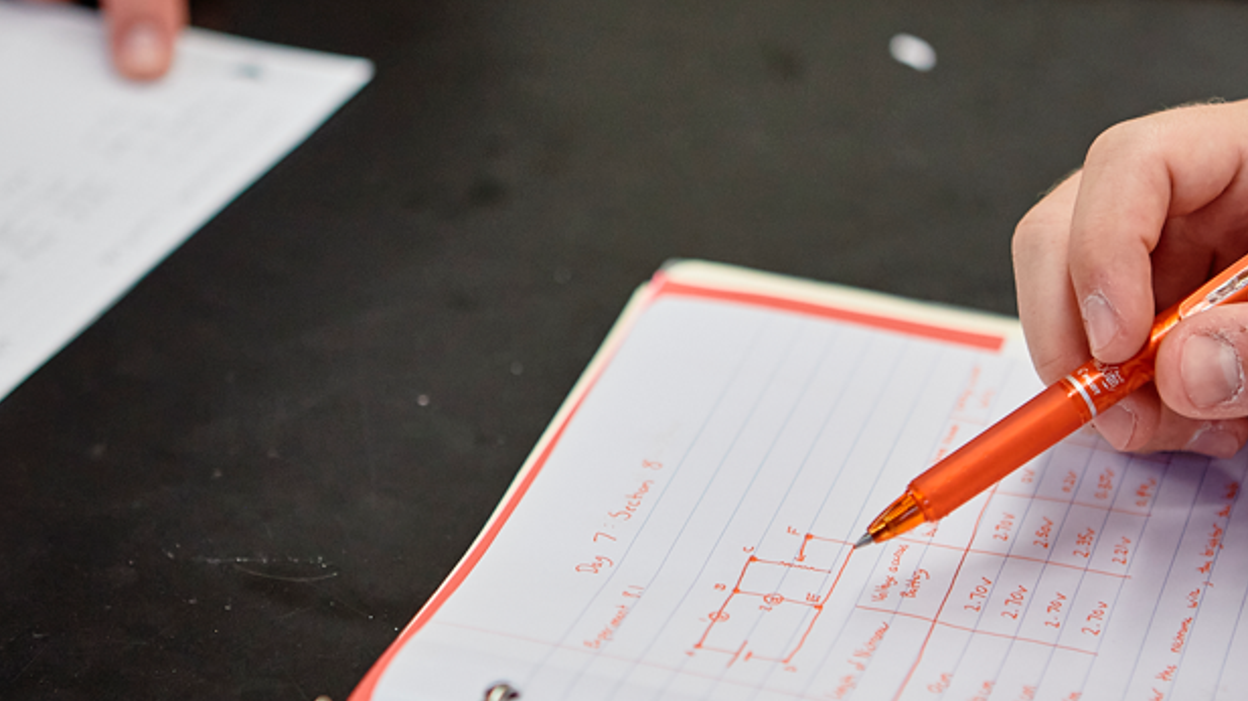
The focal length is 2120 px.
Could you estimate how far the pen grip located at (999, 450) is from the camera?
Answer:
Around 41.7 cm.
Could you estimate how far the orange ballpoint pen located at (1139, 369) is from the camera?
Answer:
Around 42.5 cm.
What would the pen grip located at (999, 450) measure tip to tip?
Answer:
Around 3.8 cm.
In this image, is the pen grip located at (999, 450) narrower than 2 cm?
Answer:
Yes.
